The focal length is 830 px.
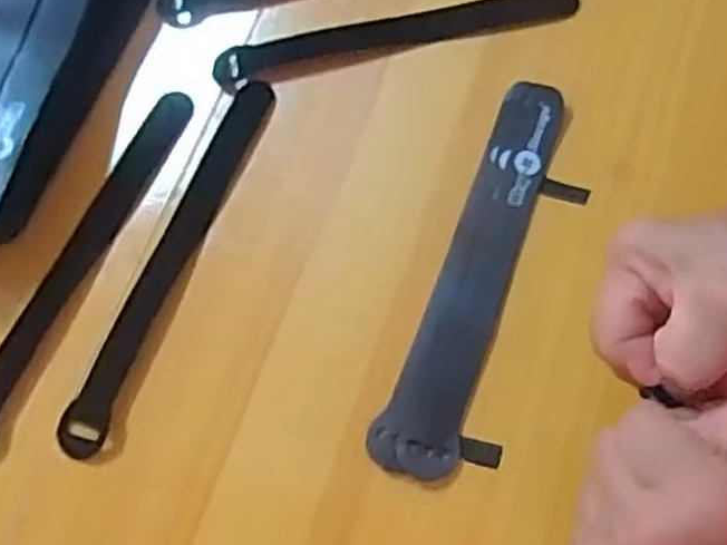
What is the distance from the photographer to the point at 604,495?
274 mm

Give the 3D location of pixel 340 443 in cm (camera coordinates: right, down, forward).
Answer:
(-0.7, 7.6, 39.2)

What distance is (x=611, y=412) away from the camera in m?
0.373

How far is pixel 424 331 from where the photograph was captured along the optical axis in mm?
399

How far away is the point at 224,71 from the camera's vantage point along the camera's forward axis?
0.463 metres

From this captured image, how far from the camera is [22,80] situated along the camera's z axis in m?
0.447

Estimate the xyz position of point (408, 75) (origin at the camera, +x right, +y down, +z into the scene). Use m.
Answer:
(0.025, -0.105, 0.440)

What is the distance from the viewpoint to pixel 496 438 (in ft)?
1.247

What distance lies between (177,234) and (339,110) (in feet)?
0.338

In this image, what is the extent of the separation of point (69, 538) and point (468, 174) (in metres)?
0.240

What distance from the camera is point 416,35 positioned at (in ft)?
1.470

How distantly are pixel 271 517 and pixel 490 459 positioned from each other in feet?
0.323

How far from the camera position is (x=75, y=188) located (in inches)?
18.57

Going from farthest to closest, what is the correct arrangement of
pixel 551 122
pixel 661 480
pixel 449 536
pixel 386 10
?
pixel 386 10 → pixel 551 122 → pixel 449 536 → pixel 661 480

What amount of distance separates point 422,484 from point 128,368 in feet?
0.505

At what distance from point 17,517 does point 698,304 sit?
31.2cm

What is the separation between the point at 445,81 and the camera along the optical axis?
431mm

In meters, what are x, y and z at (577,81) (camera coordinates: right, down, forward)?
(0.111, -0.099, 0.415)

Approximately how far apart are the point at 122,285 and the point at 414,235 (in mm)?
149

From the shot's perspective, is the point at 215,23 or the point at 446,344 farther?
the point at 215,23

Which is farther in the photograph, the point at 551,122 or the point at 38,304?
the point at 38,304

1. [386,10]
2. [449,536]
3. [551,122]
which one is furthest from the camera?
[386,10]

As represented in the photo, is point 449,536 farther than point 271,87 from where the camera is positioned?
No
